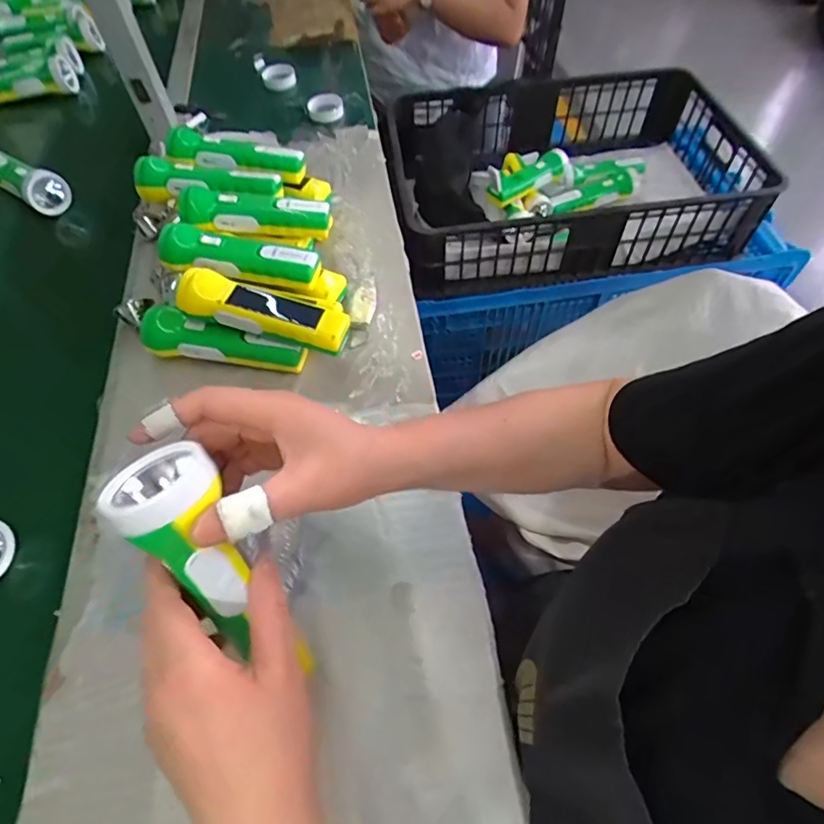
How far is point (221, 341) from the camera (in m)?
0.498
